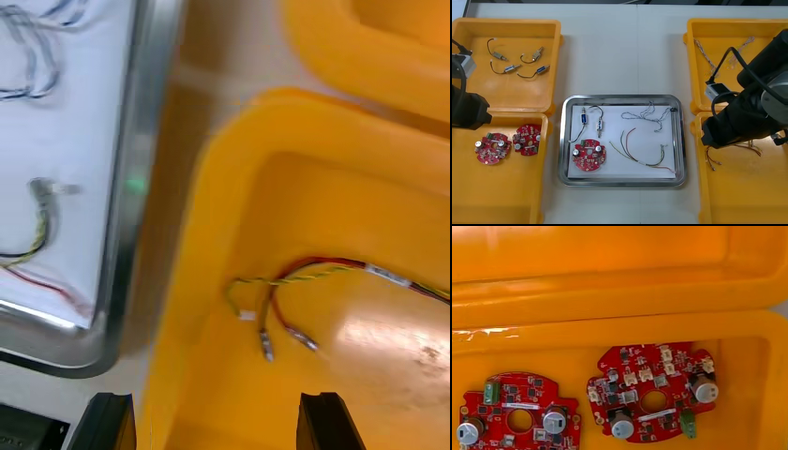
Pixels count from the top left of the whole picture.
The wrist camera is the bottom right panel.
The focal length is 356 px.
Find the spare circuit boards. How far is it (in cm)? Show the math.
Location: (520, 427)
Edges: (459, 426), (580, 434)
Size in the image = √((580 - 459)² + (434 - 426)²) = 121 px
Actual size ≈ 8.7 cm
Distance from the camera = focal length · actual size / size in the image = 356 · 8.7 / 121 = 25.6 cm
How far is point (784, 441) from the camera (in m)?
0.202
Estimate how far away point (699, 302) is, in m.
0.180
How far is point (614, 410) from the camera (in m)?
0.259
